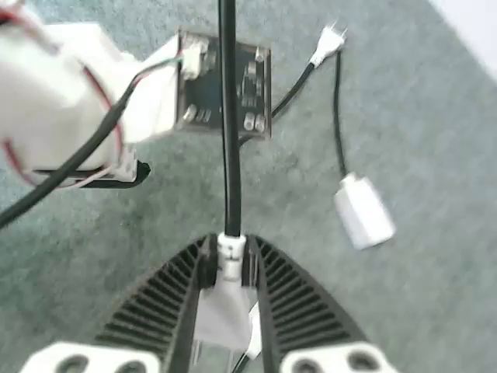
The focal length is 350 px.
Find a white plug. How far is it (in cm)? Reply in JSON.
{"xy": [366, 219], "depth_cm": 26.3}
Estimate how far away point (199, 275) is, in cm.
11.4
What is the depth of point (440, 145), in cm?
33.8
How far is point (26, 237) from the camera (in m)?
0.233
